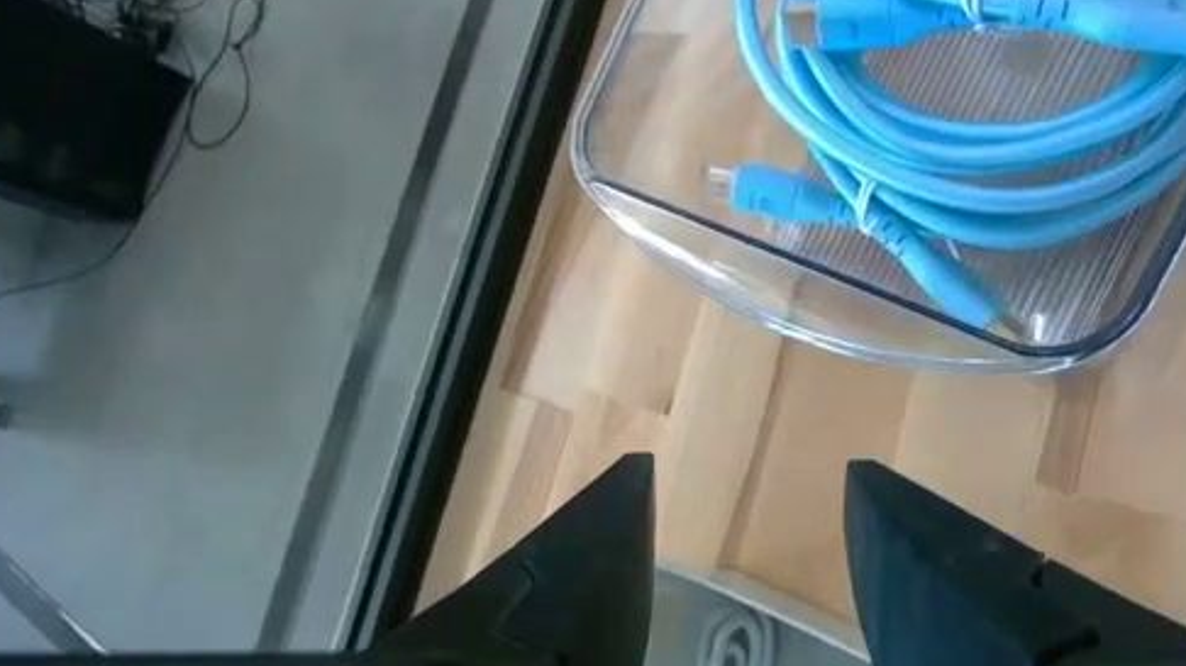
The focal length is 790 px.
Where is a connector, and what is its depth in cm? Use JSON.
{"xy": [848, 18], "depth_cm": 22.5}
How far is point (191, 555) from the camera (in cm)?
186.7
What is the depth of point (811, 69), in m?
0.24
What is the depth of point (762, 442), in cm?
29.1
